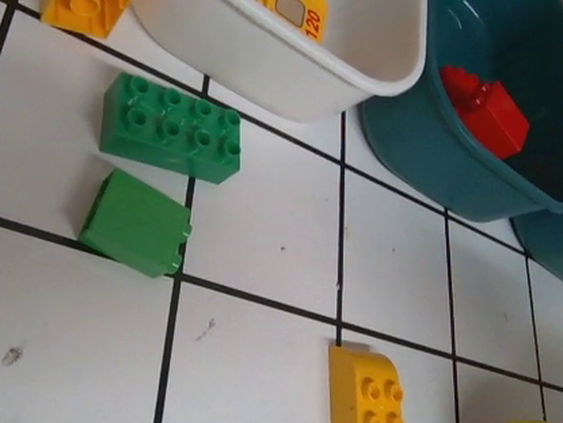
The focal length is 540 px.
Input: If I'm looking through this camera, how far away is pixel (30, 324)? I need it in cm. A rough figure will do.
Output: about 19 centimetres
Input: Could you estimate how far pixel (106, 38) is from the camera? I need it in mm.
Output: about 255 millimetres
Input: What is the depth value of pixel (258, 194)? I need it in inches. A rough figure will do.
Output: about 11 inches
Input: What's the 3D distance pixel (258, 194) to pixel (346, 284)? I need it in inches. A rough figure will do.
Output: about 3 inches
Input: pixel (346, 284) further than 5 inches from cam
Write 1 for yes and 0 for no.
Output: 1
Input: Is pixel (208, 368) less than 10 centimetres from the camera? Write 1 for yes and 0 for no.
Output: 0
